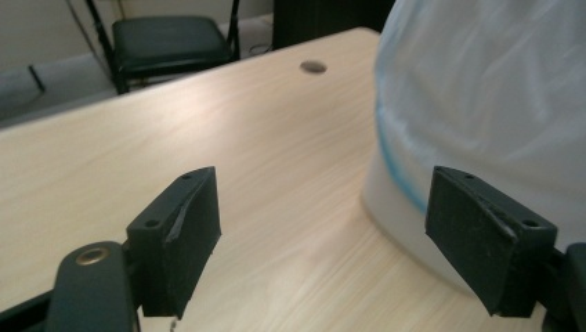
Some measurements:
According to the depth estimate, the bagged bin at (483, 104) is 6.4 inches from the camera.
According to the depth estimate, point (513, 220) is 2.6 inches from the camera.
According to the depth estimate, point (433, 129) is 7.6 inches from the camera.
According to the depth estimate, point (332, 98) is 19.1 inches from the camera.
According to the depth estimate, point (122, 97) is 17.2 inches from the camera.
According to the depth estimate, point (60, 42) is 54.3 inches from the camera.
